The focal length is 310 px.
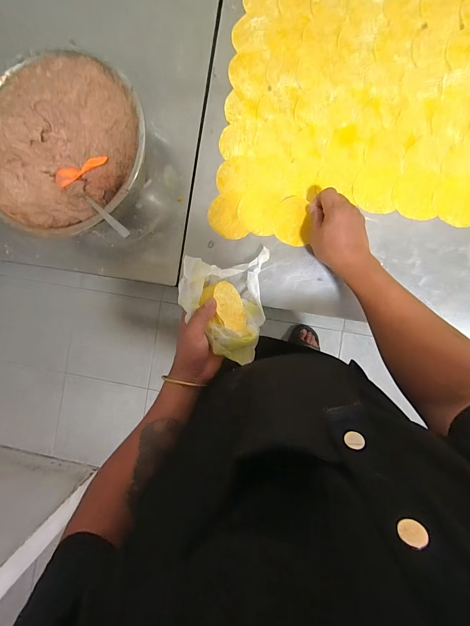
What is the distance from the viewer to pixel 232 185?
544 mm

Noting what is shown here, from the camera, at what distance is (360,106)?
52.2 cm

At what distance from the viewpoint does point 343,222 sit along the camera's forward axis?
17.71 inches

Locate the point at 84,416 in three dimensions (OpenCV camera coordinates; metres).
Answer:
(-0.724, 0.495, 1.489)

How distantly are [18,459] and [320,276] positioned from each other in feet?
5.005

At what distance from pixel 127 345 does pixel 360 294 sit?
4.225 feet

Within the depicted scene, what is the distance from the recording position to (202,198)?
1.802 ft

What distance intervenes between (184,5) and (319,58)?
26.3 centimetres

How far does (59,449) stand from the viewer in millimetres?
1423

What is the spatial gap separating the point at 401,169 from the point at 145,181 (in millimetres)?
448

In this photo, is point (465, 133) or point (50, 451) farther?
point (50, 451)

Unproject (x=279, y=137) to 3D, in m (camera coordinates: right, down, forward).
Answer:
(0.078, -0.308, 0.535)

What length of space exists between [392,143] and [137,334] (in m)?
1.285

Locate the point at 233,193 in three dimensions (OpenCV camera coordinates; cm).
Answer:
(-0.2, -21.3, 54.4)

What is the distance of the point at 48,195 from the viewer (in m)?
0.476

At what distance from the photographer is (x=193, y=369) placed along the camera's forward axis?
0.459 m

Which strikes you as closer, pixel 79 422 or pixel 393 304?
pixel 393 304

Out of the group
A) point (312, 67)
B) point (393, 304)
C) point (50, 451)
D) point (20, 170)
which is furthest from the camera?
point (50, 451)

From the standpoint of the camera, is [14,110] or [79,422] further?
[79,422]

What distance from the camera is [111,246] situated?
567 mm

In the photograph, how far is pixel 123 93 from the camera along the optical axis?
452mm

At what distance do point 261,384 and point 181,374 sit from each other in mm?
121

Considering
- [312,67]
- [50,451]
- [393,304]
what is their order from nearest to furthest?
[393,304] < [312,67] < [50,451]
